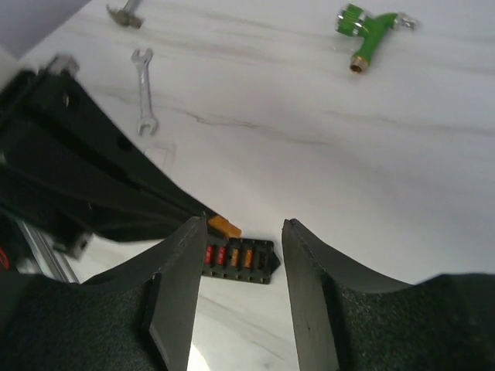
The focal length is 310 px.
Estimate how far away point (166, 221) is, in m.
0.168
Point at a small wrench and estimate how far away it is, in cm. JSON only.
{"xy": [148, 121], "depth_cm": 46.8}
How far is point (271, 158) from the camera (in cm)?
41.0
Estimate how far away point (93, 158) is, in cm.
14.6
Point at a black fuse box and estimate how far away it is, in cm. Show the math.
Location: (237, 259)
Endpoints: (239, 280), (244, 238)
Span in the image = sqrt((244 - 239)^2 + (280 - 238)^2) = 42 px
Real span ≈ 5.0 cm
Distance from the camera = focal length * real span / span in the image = 310 * 5.0 / 42 = 36.9 cm
